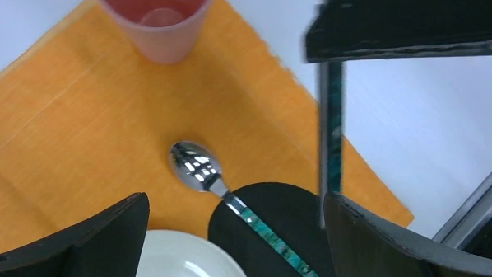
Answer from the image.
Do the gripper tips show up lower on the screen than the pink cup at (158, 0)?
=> Yep.
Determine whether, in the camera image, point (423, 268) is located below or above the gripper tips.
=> Below.
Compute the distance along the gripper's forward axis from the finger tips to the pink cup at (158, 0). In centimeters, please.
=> 24.1
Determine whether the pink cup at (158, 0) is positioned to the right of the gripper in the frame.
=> Nope.
